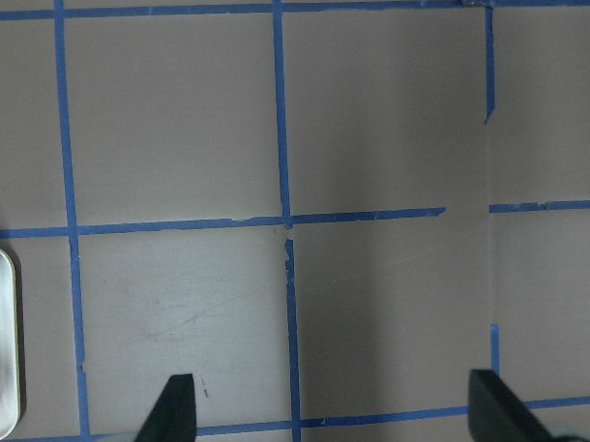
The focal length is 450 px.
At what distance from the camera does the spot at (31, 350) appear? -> 50.3 cm
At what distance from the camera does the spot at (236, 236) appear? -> 51.2 cm
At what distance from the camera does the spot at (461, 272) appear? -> 53.0 cm
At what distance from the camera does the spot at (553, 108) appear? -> 52.8 cm
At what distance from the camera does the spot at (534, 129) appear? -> 52.8 cm
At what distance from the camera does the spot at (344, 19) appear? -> 50.9 cm
